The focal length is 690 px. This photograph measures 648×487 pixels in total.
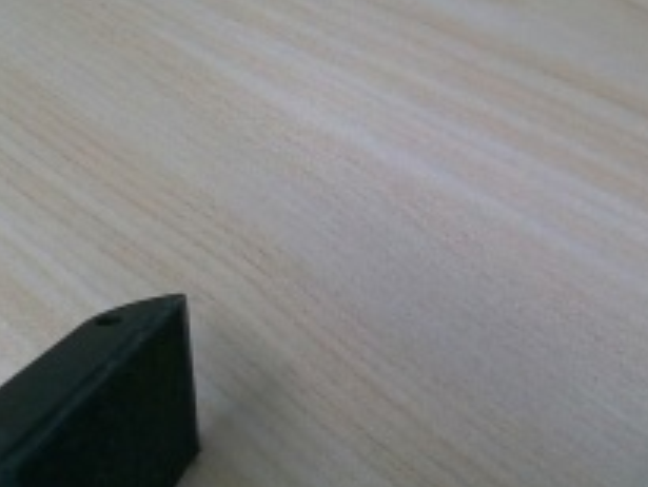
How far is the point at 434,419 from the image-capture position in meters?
0.098

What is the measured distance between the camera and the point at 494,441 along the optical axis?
9.5 cm

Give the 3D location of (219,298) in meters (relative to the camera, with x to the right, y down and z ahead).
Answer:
(-0.016, 0.009, 0.114)

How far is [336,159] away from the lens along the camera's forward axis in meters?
0.125

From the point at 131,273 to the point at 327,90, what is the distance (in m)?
0.049

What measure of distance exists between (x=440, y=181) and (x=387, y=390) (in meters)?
0.039

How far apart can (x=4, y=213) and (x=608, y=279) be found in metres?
0.103

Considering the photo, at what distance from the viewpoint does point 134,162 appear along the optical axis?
0.130m

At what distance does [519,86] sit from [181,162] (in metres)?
0.064

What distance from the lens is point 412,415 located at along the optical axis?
0.325 ft

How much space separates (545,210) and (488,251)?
0.042 feet

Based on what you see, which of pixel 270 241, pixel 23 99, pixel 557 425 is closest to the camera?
pixel 557 425

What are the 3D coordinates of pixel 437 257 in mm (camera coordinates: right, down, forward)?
(19, 2, 112)

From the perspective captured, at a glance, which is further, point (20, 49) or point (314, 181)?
point (20, 49)

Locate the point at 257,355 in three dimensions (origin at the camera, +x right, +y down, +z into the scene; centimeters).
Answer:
(-1.0, 1.7, 10.8)

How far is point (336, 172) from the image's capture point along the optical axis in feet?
0.405

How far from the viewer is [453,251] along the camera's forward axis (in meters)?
0.112

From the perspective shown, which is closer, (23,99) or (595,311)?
(595,311)

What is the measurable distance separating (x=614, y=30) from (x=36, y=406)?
12.2 cm

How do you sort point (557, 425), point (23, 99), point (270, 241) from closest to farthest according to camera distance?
1. point (557, 425)
2. point (270, 241)
3. point (23, 99)

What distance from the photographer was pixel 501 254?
111 mm

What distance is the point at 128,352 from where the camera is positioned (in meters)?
0.073

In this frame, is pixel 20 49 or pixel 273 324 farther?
pixel 20 49
